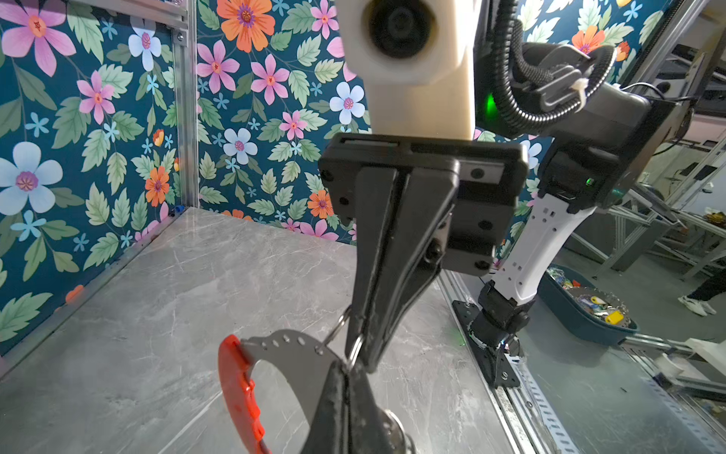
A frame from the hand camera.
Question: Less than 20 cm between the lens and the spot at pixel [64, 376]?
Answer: no

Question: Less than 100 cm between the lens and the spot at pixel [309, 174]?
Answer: yes

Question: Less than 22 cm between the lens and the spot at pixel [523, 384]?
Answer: no

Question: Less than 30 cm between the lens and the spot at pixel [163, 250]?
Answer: no

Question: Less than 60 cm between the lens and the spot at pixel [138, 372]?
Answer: yes

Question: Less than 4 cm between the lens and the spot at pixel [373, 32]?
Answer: no

